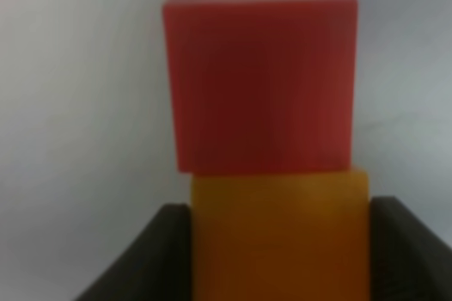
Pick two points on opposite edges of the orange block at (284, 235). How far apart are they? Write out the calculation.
Physical span ≈ 4.0 cm
Edge pixels: (193, 237), (368, 235)
Span in pixels = √((368 - 193)² + (237 - 235)²) = 175 px
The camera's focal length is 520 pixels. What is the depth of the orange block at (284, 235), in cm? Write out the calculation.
Depth = focal length × physical span / span in pixels = 520 × 4.0 / 175 = 11.9 cm
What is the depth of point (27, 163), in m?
0.165
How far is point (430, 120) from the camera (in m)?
0.163
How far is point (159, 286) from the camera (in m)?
0.108
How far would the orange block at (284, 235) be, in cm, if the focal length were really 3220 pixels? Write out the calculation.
Depth = focal length × physical span / span in pixels = 3220 × 4.0 / 175 = 73.6 cm
